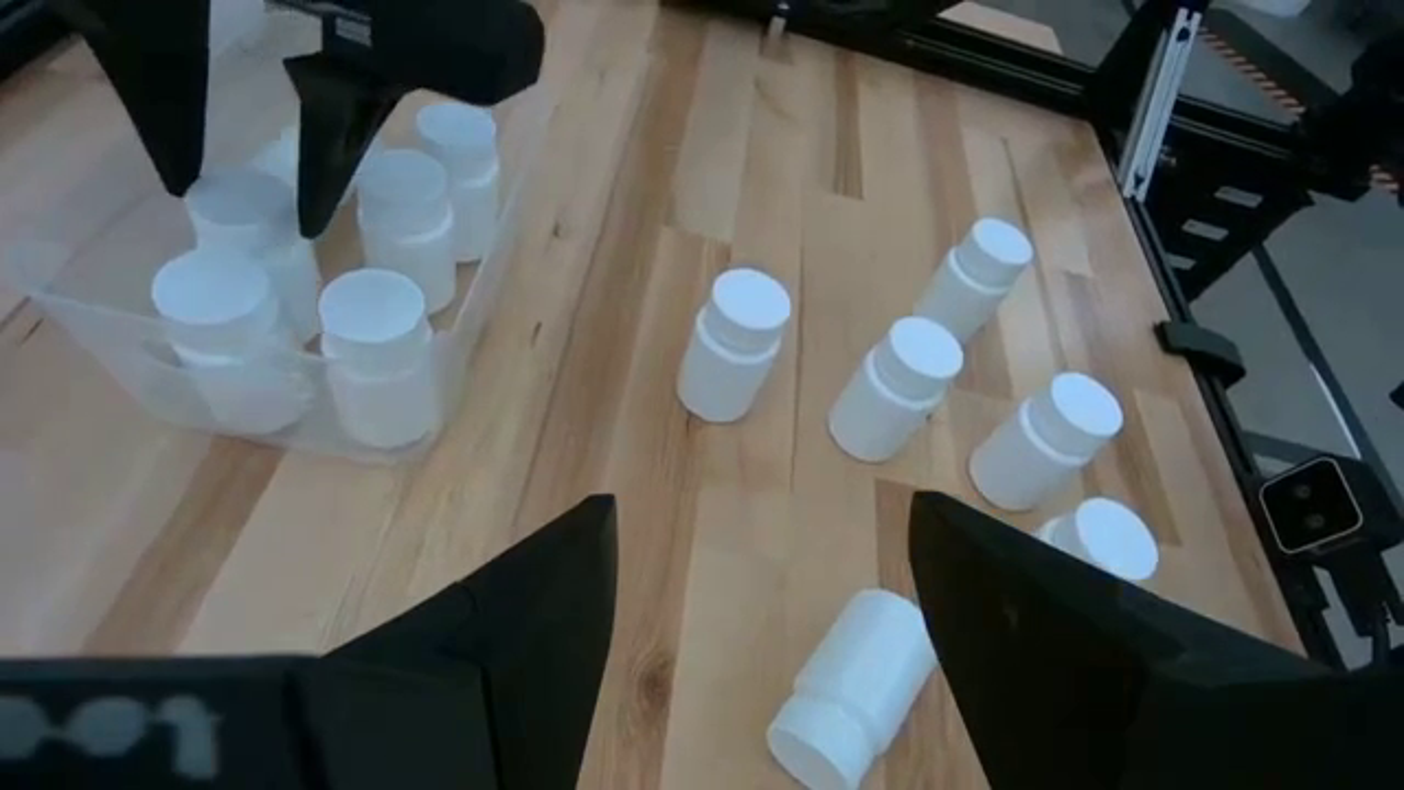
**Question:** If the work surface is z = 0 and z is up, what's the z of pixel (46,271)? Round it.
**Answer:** around 0 cm

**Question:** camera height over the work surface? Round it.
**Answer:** around 28 cm

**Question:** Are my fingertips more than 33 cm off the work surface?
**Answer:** no

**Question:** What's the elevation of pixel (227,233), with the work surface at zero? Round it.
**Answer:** around 7 cm

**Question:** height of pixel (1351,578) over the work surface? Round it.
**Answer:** around 3 cm

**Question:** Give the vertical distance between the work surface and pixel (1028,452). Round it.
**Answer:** around 4 cm

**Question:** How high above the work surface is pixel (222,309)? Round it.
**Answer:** around 7 cm

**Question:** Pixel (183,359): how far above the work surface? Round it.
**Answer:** around 5 cm

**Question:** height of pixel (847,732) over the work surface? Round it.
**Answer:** around 4 cm

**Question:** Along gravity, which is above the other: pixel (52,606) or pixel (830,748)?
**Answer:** pixel (830,748)

